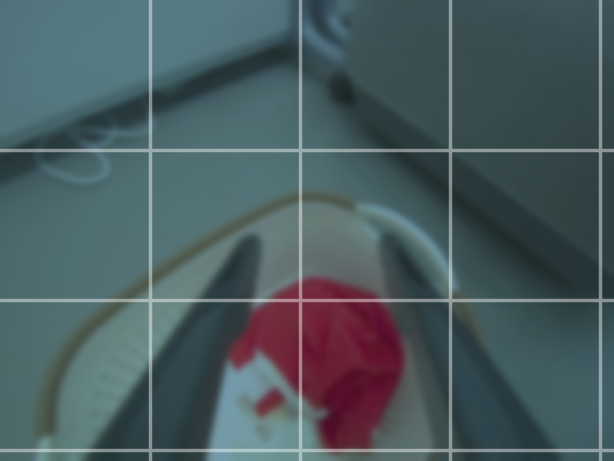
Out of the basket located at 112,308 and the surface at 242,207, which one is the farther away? the surface at 242,207
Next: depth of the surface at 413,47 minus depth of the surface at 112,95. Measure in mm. -138 mm
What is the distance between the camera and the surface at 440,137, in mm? 396 mm
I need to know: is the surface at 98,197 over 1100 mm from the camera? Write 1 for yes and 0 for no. 0
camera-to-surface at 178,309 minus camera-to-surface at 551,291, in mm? -113 mm
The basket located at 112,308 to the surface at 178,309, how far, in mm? 65 mm
